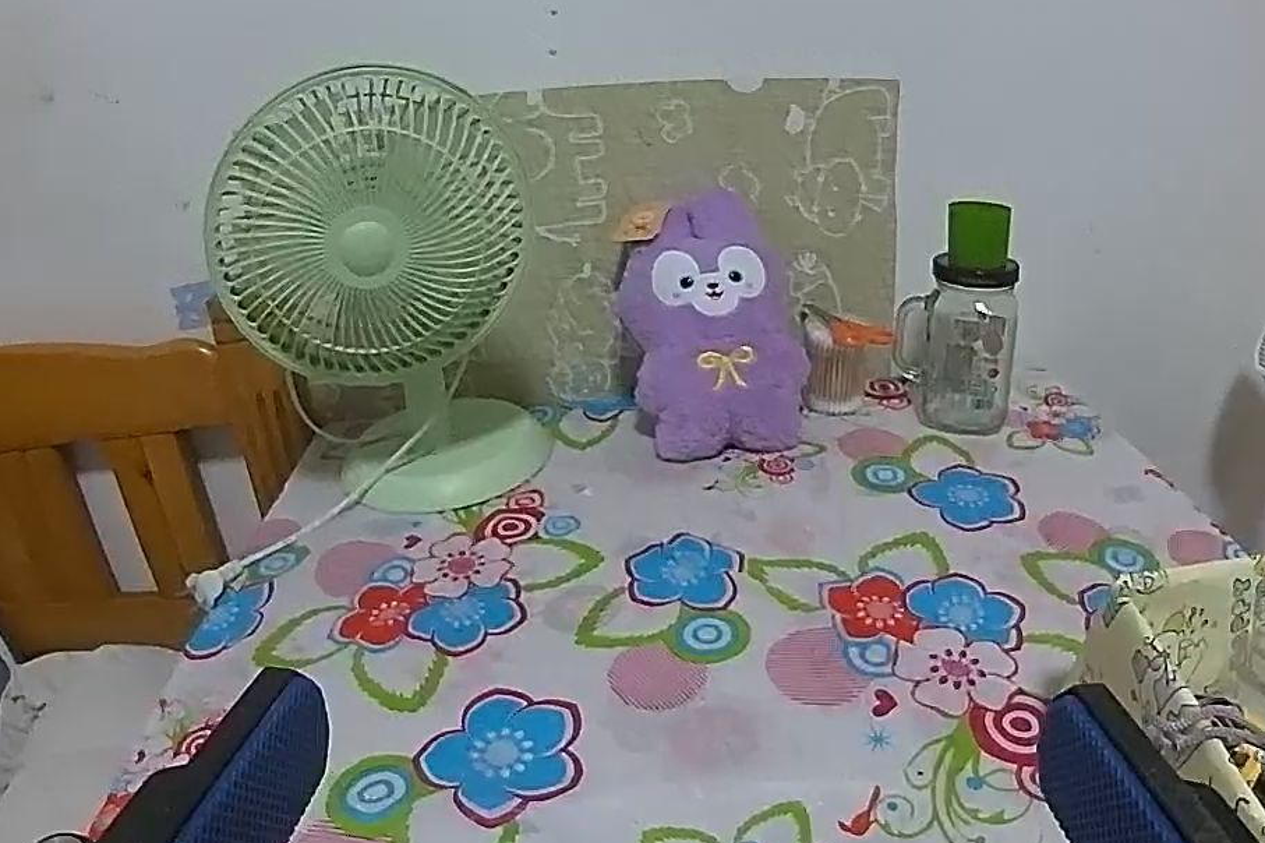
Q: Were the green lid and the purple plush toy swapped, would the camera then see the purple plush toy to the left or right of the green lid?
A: Right.
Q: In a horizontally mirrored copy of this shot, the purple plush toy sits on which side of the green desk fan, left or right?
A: Left.
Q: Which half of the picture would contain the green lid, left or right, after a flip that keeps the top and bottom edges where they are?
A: Left.
